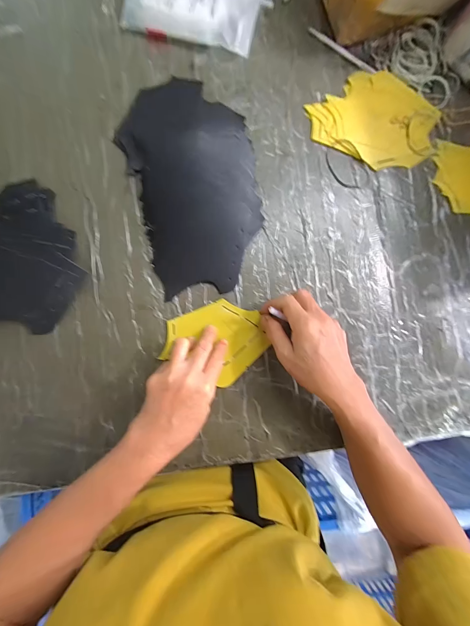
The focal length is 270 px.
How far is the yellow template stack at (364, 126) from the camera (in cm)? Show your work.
Edges: (305, 111), (440, 112)
Physical size ≈ 17.9 cm
Size in the image = √((440 - 305)² + (112 - 111)²) = 135 px
Distance = focal length · physical size / size in the image = 270 · 17.9 / 135 = 35.8 cm
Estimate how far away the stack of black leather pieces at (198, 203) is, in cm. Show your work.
Edges: (164, 82), (230, 291)
Physical size ≈ 28.4 cm
Size in the image = √((230 - 164)² + (291 - 82)²) = 219 px
Distance = focal length · physical size / size in the image = 270 · 28.4 / 219 = 35.0 cm
